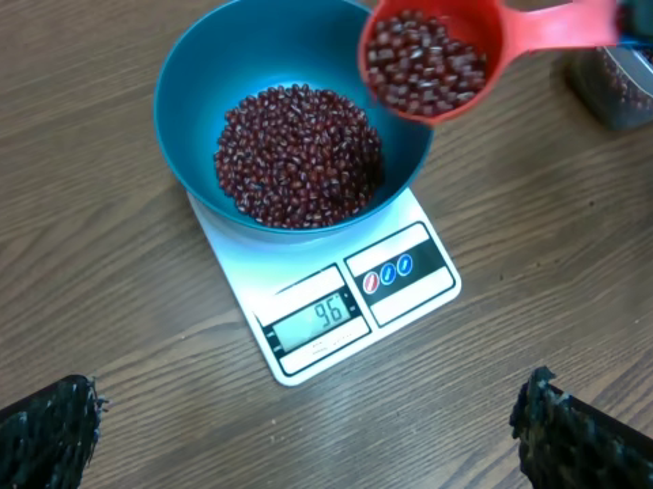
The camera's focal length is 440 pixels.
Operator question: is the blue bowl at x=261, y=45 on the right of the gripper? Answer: No.
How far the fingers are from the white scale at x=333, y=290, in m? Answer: Approx. 0.224 metres.
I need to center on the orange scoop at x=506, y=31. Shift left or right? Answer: Right.
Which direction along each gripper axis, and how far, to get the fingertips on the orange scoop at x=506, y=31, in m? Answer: Right: 0.082 metres, then up: 0.072 metres, then forward: 0.136 metres.
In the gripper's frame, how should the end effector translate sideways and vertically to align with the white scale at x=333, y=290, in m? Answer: Right: 0.015 metres, then down: 0.097 metres.
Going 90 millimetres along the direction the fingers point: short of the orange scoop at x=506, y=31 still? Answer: Yes.
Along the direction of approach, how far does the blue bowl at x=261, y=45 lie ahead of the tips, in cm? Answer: Approx. 27.6 centimetres.
